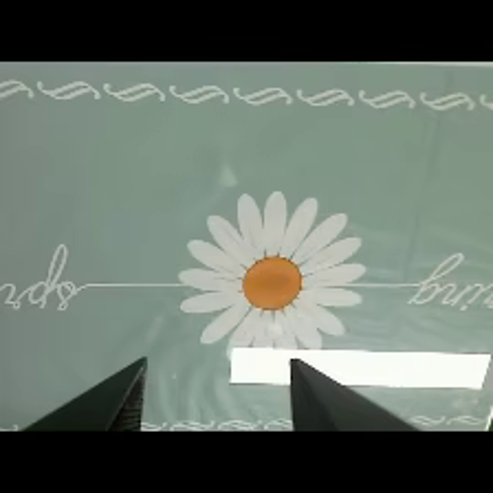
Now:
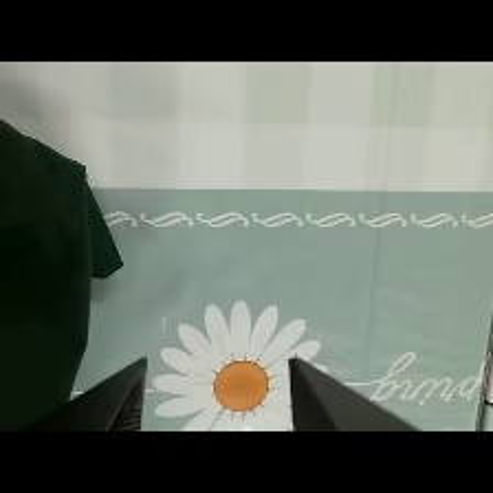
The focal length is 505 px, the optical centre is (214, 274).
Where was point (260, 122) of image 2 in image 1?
out of view
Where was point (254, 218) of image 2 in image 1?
[298, 96]
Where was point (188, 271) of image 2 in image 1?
[221, 156]
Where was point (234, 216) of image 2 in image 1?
[276, 92]
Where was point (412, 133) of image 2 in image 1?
out of view
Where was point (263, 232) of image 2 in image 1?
[307, 111]
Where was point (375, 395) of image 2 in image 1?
[414, 298]
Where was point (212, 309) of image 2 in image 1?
[245, 199]
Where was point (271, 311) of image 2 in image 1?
[310, 204]
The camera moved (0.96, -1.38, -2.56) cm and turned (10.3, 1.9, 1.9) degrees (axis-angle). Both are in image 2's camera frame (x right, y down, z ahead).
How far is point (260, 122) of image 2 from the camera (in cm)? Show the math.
Match in image 1: out of view, so can't triangulate
Estimated depth ≈ 31.6 cm
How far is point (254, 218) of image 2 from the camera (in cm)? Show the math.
Match in image 1: (298, 96)
Lens distortion: small
Without the rotation = (298, 96) rotated by (-10.3, -1.9, -1.9) degrees = (273, 191)
Parallax in y = 191 - 218 = -27 px
Pixels from centre = 191 - 274 = -83 px
Depth = (focal length × move down - pixels from centre × move ahead) / parallax = (505 × (-1.38) - (-83) × (-2.56)) / (-27) = (-696.9 - 212.48) / (-27) = -909.38 / (-27) = 33.7 cm
